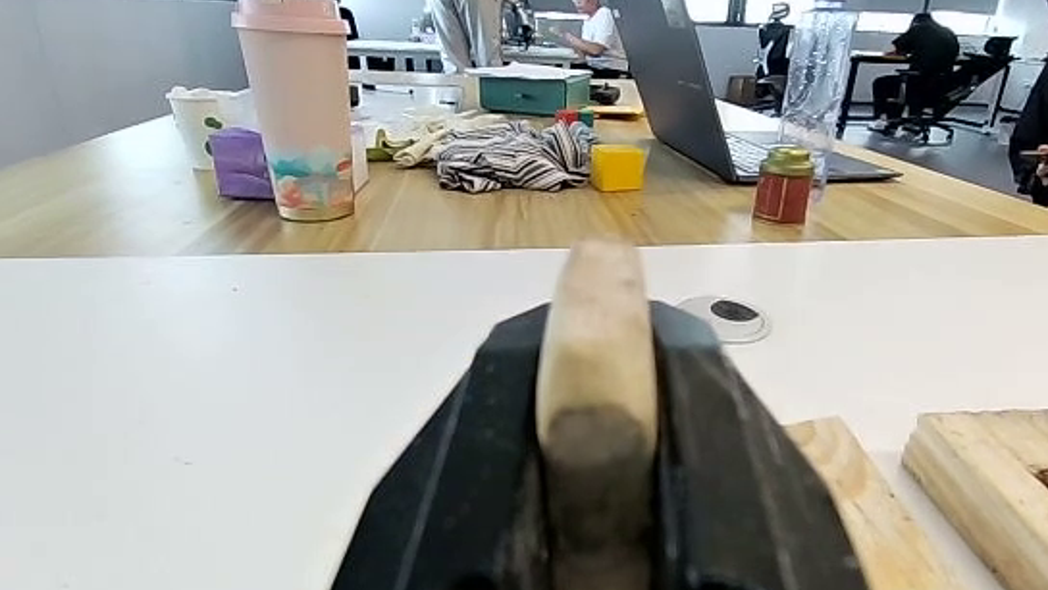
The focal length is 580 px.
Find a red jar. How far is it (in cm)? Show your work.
Pixel: (785, 184)
Opposite edges: (778, 222), (791, 146)
Size in the image = sqrt((791 - 778)^2 + (222 - 146)^2) = 77 px
Real size ≈ 6.1 cm
Distance from the camera = focal length * real size / size in the image = 580 * 6.1 / 77 = 45.9 cm
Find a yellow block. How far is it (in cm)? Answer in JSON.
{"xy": [619, 168], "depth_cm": 53.4}
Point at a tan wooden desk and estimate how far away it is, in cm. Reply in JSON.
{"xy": [130, 199], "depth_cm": 44.5}
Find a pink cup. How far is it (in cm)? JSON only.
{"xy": [299, 101], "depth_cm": 39.1}
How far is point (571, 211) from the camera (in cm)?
47.5
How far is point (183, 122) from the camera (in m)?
0.556
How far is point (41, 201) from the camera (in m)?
0.425
